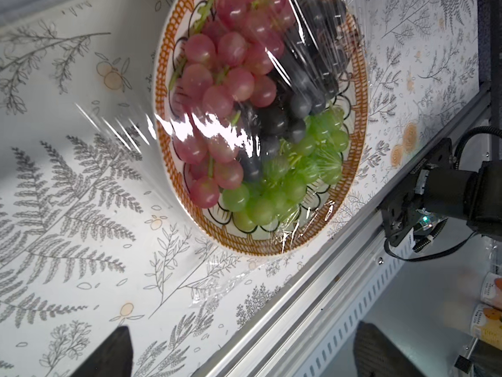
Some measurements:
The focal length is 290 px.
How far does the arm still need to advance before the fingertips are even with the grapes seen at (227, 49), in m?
0.122 metres
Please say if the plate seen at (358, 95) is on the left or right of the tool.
Right
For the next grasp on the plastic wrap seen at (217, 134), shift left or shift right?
Left
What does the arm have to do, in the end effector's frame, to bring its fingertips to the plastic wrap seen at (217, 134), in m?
Left: 0.014 metres, up: 0.029 metres, forward: 0.102 metres
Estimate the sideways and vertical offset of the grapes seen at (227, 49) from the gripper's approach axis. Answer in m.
Left: 0.008 metres, up: 0.071 metres
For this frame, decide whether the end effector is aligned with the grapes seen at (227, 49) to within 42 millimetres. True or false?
False
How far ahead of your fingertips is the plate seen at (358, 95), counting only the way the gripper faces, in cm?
20.8 centimetres
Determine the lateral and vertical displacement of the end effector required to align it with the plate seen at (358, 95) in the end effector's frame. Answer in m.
Right: 0.108 metres, up: 0.026 metres
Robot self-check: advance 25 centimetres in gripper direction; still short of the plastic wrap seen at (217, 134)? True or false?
False
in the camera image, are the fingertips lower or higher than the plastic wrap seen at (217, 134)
Lower
